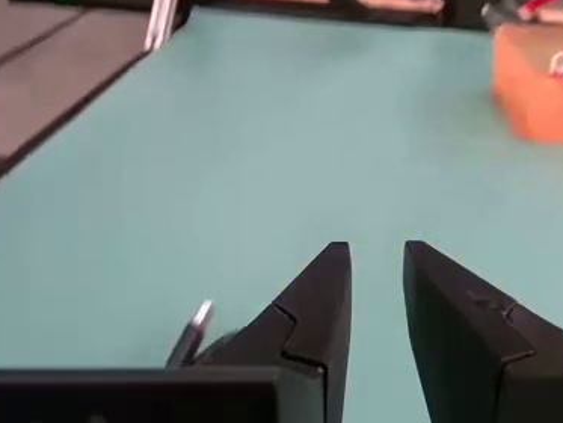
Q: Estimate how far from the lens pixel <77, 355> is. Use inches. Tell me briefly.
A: 10.6 inches or so.
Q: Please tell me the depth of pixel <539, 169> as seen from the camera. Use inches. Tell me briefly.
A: I'd say 14.9 inches.
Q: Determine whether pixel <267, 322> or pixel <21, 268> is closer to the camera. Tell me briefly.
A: Pixel <267, 322> is the nearer one.
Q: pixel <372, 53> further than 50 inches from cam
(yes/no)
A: No
